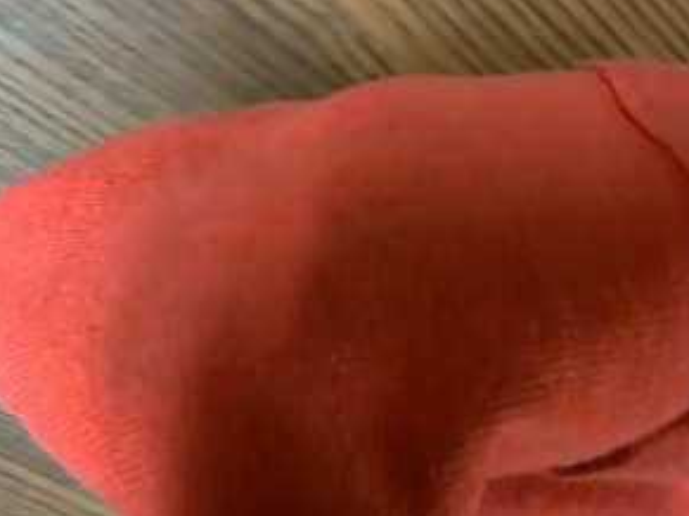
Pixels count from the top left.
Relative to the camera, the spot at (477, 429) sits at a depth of 0.095 m.
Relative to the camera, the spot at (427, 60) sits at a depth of 0.131 m.
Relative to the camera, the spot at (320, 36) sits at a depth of 0.127 m.
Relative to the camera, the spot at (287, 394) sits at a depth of 0.088 m.
